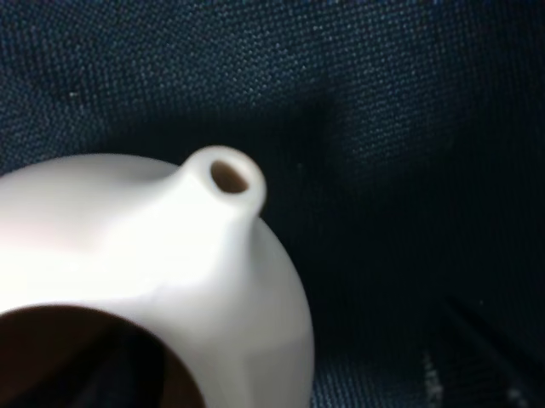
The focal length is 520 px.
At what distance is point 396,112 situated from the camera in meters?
0.136

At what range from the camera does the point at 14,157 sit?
0.436 feet

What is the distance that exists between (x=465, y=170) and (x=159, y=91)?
8.3 centimetres

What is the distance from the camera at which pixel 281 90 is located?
0.134 meters

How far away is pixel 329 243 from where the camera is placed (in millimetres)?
140

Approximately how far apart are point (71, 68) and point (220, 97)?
37 millimetres

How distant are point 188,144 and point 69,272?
6.2cm

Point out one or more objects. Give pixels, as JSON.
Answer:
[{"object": "teapot", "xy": [171, 246]}]

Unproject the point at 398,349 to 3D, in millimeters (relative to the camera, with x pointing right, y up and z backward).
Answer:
(35, -41, -145)

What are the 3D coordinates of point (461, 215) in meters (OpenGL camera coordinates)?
(0.051, -0.004, -0.141)

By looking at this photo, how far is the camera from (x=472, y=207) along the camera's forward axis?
14.1 cm

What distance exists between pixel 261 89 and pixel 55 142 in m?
0.054

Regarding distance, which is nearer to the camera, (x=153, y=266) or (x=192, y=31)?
(x=153, y=266)

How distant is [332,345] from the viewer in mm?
144

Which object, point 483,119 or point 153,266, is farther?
point 483,119

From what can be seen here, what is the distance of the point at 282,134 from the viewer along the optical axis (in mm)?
136

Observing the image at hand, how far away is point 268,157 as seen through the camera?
0.136 meters
